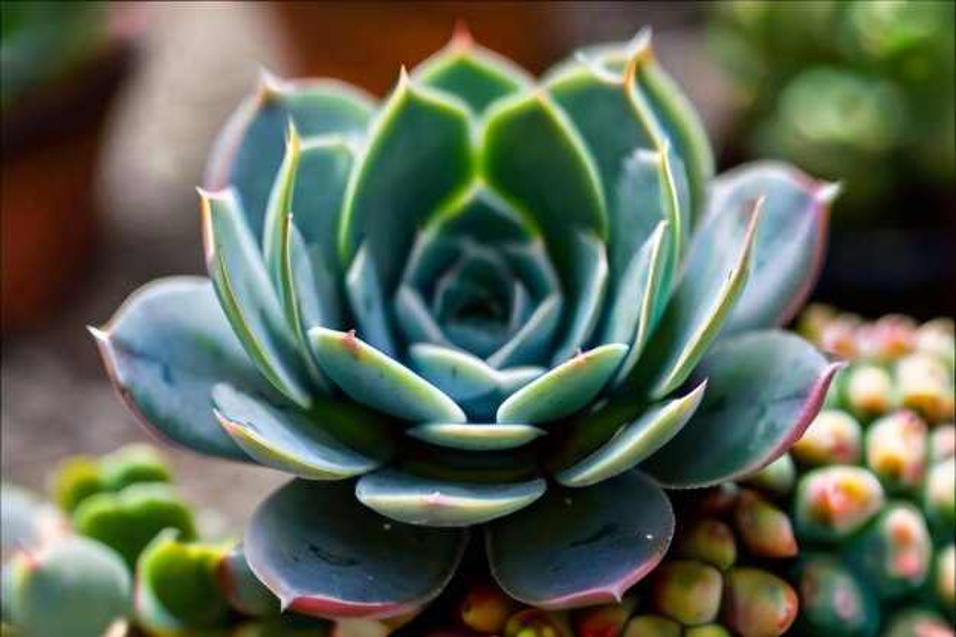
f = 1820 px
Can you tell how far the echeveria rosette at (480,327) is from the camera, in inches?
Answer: 10.8
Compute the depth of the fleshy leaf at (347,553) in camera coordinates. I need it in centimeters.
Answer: 25.1
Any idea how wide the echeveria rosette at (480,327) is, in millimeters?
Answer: 101
